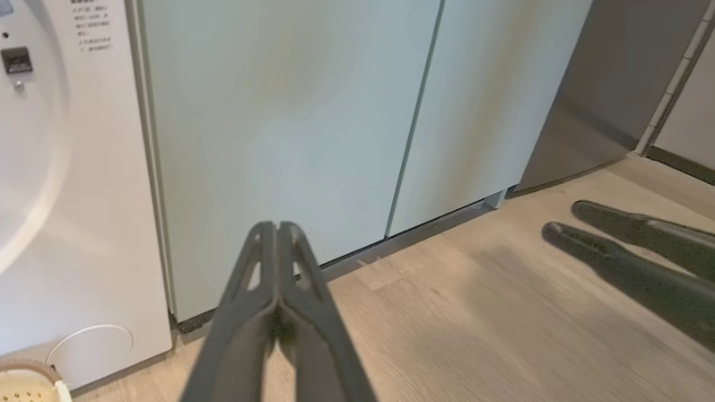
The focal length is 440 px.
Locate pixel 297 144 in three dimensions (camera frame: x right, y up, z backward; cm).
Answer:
(-7.9, 7.3, -57.9)

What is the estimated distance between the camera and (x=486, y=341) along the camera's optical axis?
834 millimetres

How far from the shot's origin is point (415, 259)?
3.202 ft

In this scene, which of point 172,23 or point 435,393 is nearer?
point 172,23

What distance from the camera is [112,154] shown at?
412 millimetres

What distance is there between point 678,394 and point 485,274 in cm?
35.0

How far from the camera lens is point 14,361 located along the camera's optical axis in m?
0.466

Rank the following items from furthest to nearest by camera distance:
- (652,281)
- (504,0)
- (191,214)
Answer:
1. (504,0)
2. (191,214)
3. (652,281)

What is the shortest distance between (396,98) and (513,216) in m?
0.627

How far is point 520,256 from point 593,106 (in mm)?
425

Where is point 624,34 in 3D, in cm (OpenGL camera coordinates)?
(57.9, 36.4, -103.2)

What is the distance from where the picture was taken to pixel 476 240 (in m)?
1.065

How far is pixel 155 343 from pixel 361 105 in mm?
454

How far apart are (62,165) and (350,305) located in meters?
0.570

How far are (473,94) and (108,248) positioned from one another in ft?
2.040

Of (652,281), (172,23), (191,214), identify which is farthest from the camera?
(191,214)

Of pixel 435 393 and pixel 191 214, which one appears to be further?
pixel 435 393

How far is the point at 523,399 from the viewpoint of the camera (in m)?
0.754

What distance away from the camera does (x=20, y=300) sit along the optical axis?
1.429ft

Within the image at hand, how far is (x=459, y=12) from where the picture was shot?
0.644 m

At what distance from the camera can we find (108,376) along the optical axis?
61.5 centimetres

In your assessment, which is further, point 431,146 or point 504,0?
point 431,146

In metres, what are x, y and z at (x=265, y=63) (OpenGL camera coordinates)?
(-0.100, 0.152, -0.474)
